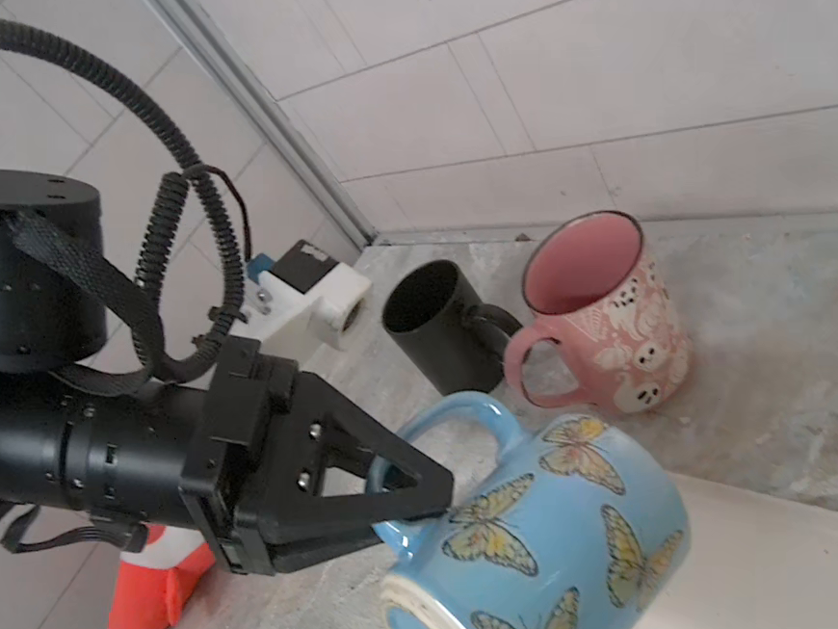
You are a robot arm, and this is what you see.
the black mug near (450, 332) est. width ... 7.7 centimetres
the black mug near (450, 332) size along longest axis ... 12.3 centimetres
the black mug near (450, 332) range from camera ... 54.2 centimetres
